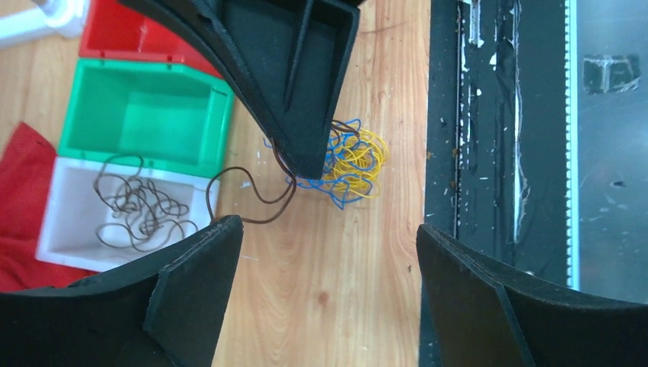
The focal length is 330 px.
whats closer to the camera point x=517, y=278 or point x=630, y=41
point x=517, y=278
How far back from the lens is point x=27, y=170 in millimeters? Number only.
443
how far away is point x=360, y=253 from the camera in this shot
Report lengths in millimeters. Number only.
399
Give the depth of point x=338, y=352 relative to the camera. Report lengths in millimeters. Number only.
391
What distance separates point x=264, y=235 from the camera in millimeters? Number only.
418
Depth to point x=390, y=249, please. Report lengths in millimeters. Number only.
394
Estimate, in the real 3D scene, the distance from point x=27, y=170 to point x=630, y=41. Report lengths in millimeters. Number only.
772
